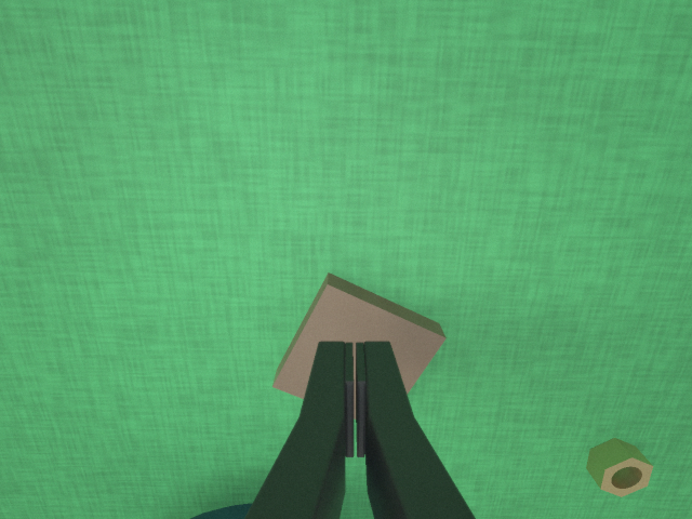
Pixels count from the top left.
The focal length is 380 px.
Can you tell how far the nut @ (x=614, y=460) is from the camera? A rough figure will do. Say it as you would aloud.

Fifteen centimetres.

the point at (x=183, y=264) further than 20 centimetres from cam

No.

Looking at this photo, what's the depth of the point at (x=58, y=289)? A rough figure will do. Say it as you would aloud.

Thirteen centimetres.

